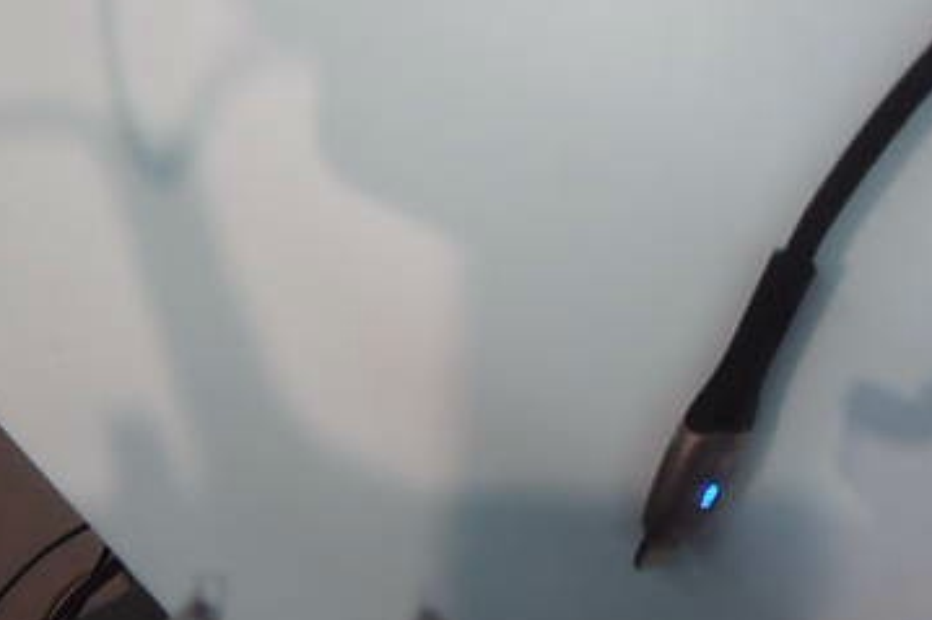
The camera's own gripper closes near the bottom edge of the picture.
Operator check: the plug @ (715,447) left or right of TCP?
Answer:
Right, no doubt.
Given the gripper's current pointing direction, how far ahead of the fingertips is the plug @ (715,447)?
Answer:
Roughly 5.1 centimeters.
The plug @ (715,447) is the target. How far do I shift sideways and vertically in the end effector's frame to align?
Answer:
You'd move 4.7 centimeters to the right and 3.2 centimeters down.
